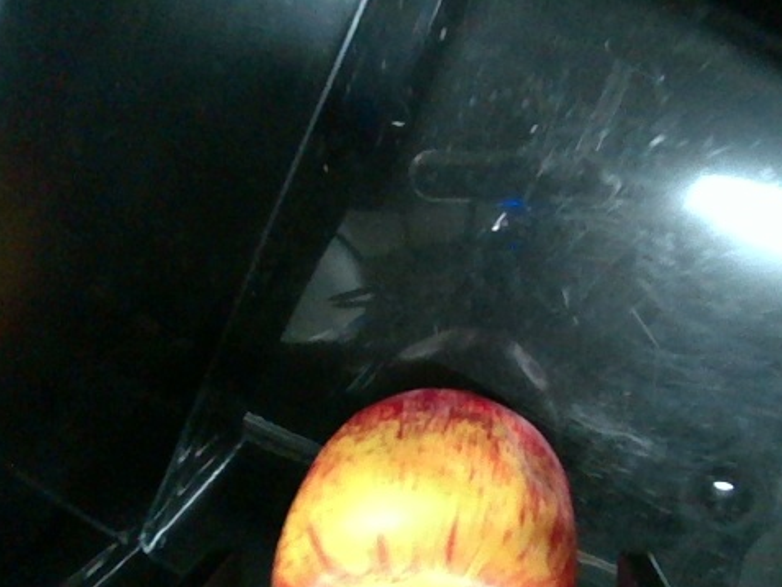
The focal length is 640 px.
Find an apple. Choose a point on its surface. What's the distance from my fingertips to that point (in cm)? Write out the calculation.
Where the fingertips would meet: at (429, 585), depth ≈ 16.4 cm
Apple: at (425, 571), depth ≈ 12.0 cm
Forward = object depth − fingertip depth = 12.0 − 16.4 = -4.4 cm
Right of the fingertips ≈ 0.2 cm
Down from the fingertips ≈ -1.9 cm
Distance = √(forward² + right² + down²) = √((-4.4)² + 0.2² + (-1.9)²) = 4.8 cm
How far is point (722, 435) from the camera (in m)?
0.18
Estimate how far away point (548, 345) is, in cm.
17.7
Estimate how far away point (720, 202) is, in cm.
16.3
